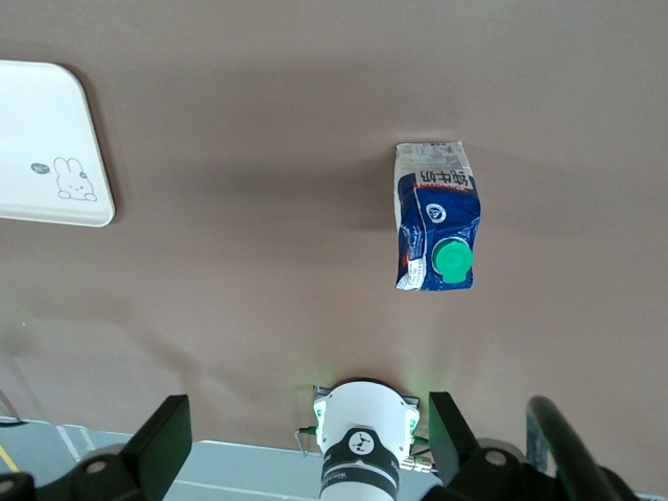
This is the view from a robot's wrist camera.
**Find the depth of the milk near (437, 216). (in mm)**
328

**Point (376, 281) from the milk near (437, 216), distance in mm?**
270

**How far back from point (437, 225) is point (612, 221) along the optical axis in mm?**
171

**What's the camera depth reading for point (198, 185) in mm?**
545

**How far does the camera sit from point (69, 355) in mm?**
774

